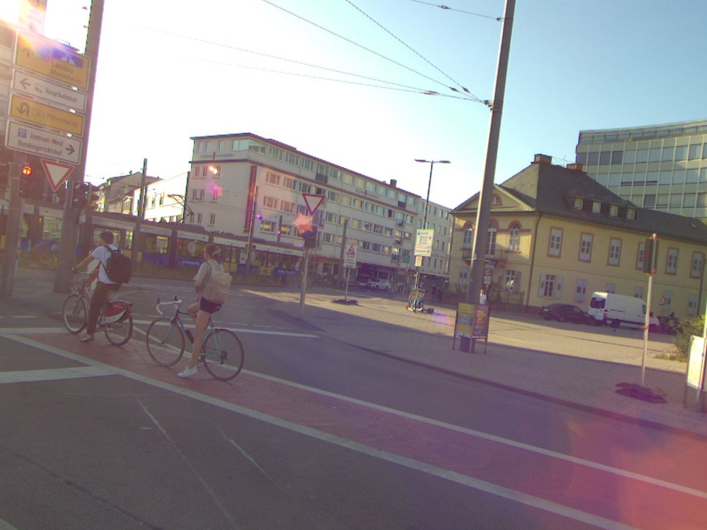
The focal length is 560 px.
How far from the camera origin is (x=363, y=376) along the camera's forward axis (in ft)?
31.5

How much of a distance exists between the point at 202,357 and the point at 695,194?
84988mm

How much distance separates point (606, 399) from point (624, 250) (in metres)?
49.3

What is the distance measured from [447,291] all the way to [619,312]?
13675 millimetres

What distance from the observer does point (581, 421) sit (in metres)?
8.33

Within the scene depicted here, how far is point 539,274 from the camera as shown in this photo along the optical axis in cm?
5116

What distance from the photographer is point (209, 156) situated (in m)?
69.3

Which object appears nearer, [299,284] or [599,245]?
[299,284]

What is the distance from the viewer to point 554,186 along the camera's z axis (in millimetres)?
55395

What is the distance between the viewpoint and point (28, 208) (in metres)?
29.4

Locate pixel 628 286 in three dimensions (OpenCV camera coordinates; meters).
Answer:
(26.54, 2.04, 54.76)

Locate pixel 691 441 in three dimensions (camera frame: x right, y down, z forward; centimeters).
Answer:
(488, 245, 813)

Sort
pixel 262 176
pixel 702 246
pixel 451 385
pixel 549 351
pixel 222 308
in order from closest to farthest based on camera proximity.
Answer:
pixel 222 308
pixel 451 385
pixel 549 351
pixel 702 246
pixel 262 176

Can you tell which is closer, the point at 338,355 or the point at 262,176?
the point at 338,355

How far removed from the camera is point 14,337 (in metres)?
8.57

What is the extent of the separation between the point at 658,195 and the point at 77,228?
8264 cm

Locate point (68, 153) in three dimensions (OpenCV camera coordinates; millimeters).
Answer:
(-7420, -2776, 14623)

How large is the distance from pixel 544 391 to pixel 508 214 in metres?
44.1

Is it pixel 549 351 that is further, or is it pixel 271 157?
pixel 271 157

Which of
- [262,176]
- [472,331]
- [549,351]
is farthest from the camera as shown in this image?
[262,176]

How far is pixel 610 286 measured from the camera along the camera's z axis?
177 feet

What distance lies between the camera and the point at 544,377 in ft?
39.1

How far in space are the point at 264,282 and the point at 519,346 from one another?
24.9m
